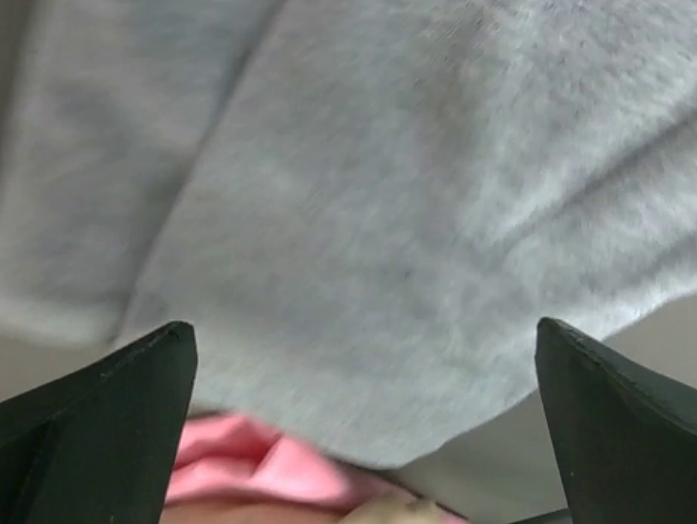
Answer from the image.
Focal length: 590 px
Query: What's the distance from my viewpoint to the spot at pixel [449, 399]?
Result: ~21.5 cm.
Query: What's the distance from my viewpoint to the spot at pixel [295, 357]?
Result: ~19.9 cm.
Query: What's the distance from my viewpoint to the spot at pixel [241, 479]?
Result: ~22.4 cm.
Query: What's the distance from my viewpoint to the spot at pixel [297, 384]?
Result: ~21.3 cm.
